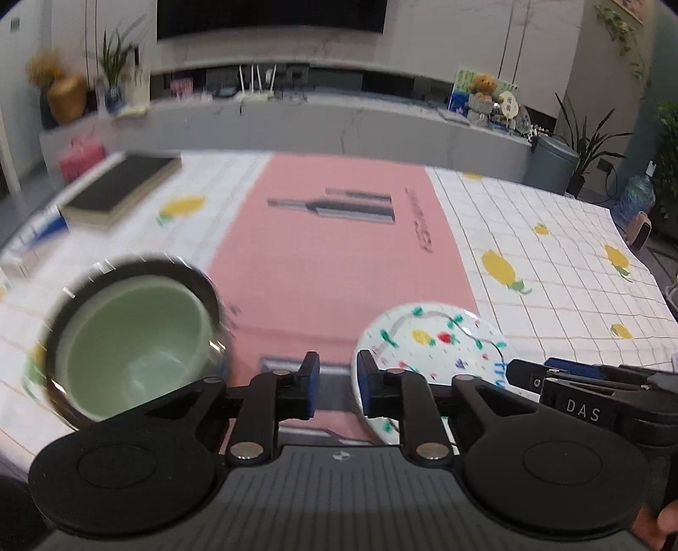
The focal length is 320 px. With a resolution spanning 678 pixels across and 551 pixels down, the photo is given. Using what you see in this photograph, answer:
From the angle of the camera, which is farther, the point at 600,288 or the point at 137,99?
the point at 137,99

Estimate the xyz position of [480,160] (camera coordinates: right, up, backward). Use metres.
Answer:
(0.735, 0.644, -1.451)

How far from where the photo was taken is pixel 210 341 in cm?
15.0

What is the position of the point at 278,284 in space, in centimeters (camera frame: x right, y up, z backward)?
(-6.2, -0.1, -31.3)

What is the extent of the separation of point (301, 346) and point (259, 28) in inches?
67.33

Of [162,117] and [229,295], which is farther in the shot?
[162,117]

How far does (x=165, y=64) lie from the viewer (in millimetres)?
1289

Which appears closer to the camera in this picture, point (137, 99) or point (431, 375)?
point (431, 375)

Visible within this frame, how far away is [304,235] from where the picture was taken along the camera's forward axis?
374 millimetres

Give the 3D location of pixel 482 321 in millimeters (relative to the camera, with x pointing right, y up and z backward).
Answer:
(128, -34, -263)

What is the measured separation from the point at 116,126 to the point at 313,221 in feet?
5.68

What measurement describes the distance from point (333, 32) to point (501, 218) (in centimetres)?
143.3

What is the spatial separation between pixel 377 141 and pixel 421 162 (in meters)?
0.25

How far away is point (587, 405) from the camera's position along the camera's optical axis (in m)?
0.11

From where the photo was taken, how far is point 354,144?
4.748 ft

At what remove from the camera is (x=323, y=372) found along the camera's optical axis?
24.7cm

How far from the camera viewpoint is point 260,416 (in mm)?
74

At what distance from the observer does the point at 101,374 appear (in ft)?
0.50

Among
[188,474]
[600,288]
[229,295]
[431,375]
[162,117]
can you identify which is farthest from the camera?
[162,117]

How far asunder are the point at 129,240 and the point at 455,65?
1728mm

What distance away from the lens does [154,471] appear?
0.05m

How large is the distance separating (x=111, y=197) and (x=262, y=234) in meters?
0.26

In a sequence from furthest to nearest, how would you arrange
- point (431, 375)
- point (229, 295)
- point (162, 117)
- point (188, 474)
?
point (162, 117) → point (229, 295) → point (431, 375) → point (188, 474)
